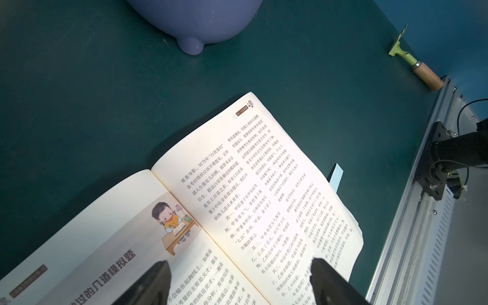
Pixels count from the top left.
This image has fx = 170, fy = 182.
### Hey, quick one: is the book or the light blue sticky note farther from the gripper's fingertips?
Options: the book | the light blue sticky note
the light blue sticky note

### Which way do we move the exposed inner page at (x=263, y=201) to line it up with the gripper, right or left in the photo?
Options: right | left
left

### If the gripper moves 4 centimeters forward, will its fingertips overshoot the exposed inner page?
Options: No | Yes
No

